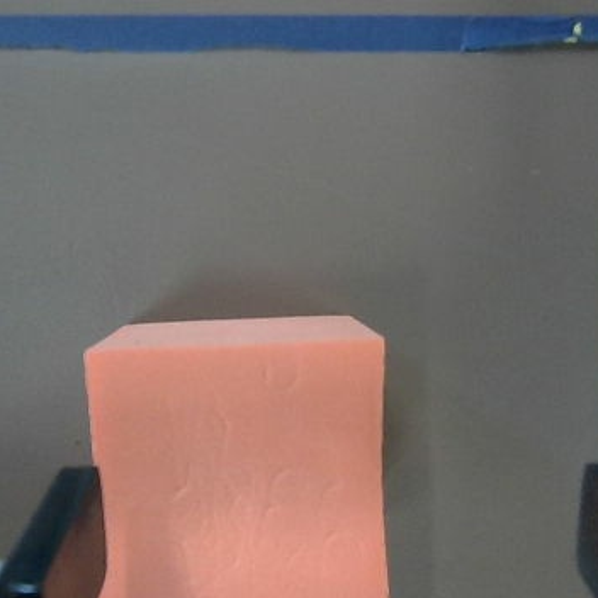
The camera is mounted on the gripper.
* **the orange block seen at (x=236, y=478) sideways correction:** 0.8 inches to the left.
